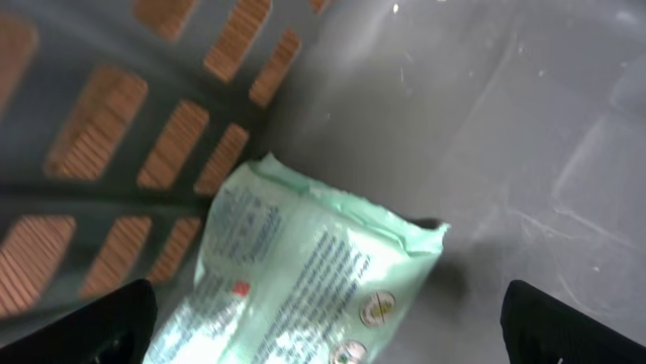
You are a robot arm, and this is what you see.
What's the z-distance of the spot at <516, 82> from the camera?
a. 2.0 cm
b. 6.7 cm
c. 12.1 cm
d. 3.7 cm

c.

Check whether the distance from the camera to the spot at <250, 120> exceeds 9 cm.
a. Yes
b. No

a.

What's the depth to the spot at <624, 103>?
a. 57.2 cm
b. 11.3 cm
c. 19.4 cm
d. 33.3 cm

b.

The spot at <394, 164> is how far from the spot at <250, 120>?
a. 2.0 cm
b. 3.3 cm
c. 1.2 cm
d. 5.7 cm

d.

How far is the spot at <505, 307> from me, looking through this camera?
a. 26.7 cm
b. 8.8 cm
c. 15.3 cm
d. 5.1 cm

b.

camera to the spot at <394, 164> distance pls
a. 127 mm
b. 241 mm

a.

